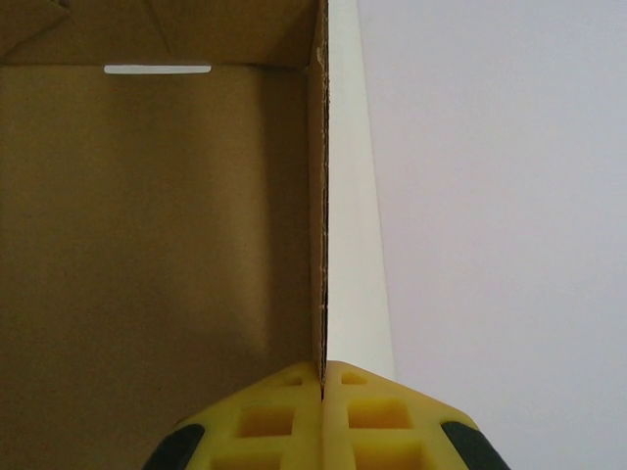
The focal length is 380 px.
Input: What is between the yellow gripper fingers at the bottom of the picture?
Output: The edge of a cardboard wall
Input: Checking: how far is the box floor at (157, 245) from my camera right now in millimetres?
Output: 129 mm
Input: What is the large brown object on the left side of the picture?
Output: It is an open cardboard box.
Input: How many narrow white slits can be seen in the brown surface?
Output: One
